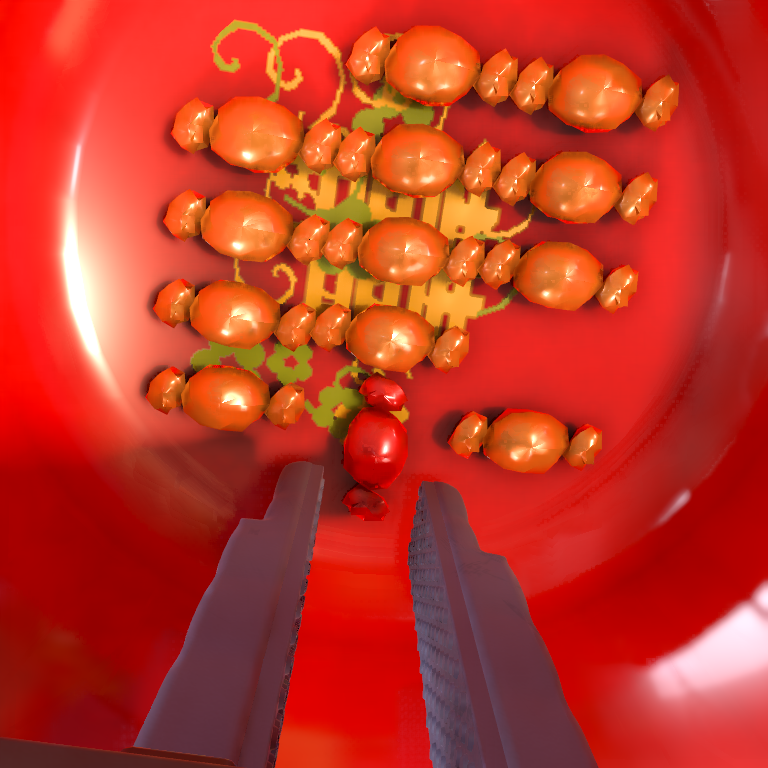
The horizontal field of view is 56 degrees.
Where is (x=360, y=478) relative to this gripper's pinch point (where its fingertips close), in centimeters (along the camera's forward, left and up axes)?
(2.7, 0.3, 0.6)

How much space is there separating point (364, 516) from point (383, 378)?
47 mm

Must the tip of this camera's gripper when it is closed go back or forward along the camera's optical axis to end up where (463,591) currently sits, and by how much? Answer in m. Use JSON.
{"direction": "back", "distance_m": 0.066}

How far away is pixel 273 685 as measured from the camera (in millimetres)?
103

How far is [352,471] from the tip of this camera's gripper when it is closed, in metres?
0.029

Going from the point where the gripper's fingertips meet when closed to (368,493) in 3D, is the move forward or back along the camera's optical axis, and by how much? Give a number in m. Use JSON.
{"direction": "forward", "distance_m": 0.031}

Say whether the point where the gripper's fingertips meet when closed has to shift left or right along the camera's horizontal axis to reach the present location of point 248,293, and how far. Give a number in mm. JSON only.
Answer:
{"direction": "left", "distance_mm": 36}

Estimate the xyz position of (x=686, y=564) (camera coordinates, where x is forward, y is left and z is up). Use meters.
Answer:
(0.223, -0.093, -0.056)

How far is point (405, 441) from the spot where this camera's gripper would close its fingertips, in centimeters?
3.4

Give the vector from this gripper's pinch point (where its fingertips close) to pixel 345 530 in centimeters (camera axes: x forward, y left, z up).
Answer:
(4.7, 0.9, -1.5)

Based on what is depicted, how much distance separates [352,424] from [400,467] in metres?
0.021

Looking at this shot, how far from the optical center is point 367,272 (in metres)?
0.233

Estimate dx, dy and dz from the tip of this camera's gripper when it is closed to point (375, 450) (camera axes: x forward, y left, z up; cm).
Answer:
(2.3, -0.2, 1.5)

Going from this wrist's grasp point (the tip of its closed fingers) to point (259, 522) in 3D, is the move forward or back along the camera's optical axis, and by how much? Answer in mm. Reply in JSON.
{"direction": "back", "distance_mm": 49}

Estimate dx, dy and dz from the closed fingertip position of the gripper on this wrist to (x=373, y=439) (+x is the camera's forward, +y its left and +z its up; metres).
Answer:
(0.023, -0.002, 0.019)

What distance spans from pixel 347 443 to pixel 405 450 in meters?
0.019

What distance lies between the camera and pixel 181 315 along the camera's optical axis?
224mm

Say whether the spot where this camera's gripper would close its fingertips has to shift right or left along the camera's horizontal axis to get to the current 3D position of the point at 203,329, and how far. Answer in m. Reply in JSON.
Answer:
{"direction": "left", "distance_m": 0.050}

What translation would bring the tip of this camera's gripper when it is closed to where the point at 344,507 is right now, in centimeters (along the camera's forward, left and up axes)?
(4.5, 0.9, -0.6)

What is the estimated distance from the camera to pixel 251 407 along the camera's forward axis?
227 millimetres
